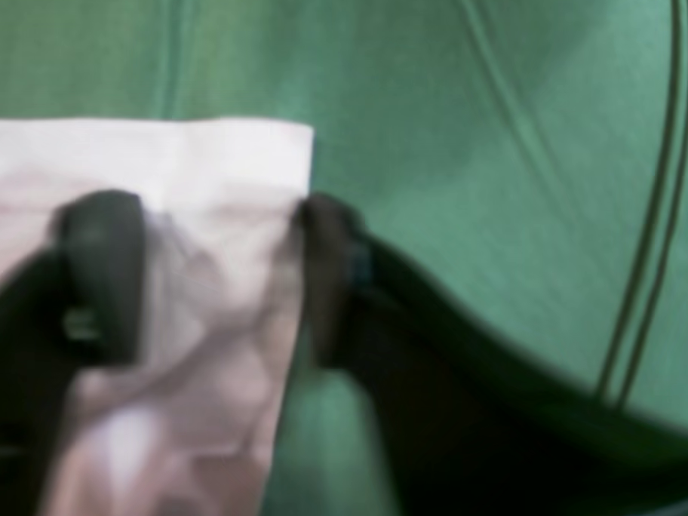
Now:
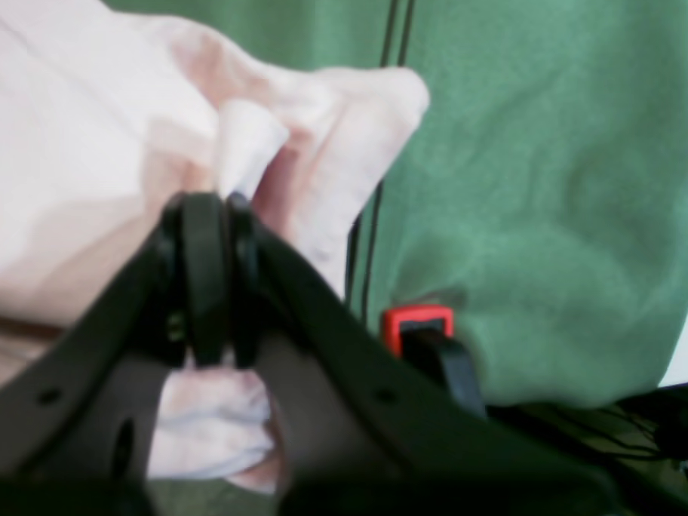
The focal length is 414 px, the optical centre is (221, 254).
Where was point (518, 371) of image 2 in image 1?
out of view
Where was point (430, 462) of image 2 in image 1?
on the gripper
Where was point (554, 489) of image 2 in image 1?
on the gripper
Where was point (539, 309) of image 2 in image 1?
out of view
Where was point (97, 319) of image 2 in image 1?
on the gripper
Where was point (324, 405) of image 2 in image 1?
on the gripper
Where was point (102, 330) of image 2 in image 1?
on the gripper
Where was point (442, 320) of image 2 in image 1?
out of view
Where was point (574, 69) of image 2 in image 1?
out of view
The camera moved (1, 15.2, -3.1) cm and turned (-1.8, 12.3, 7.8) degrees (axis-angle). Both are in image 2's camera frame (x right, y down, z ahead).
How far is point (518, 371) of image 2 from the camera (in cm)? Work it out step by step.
In image 1: out of view, so can't triangulate
Estimated depth ≈ 18.9 cm
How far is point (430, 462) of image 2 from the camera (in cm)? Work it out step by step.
In image 1: it moves with the camera, so can't triangulate
Estimated depth ≈ 4.8 cm
